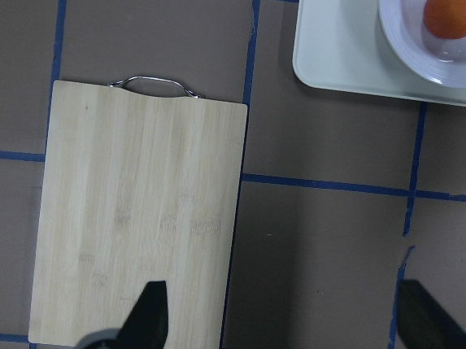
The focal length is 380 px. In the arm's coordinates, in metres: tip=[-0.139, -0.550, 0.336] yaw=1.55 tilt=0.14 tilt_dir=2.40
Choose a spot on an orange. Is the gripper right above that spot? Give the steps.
Orange: at (459, 6)
Where the gripper would land: (237, 197)
Error right in the image ≈ 0.261 m
Error up in the image ≈ 0.224 m
Image right, in the arm's axes = (cos(yaw), sin(yaw)) = (cos(1.55), sin(1.55)) = (0.021, 1.000)
Image up, in the arm's axes = (-sin(yaw), cos(yaw)) = (-1.000, 0.021)
Move = error right × image right + error up × image up = 0.261 × (0.021, 1.000) + 0.224 × (-1.000, 0.021) = (-0.219, 0.266) m
Target = tip + move = (-0.139, -0.550) + (-0.219, 0.266) = (-0.358, -0.284) m
Distance to move = √((-0.219)² + 0.266²) = 0.345 m
Lined up (within 0.02 m)? 0.345 ≥ 0.02, so no
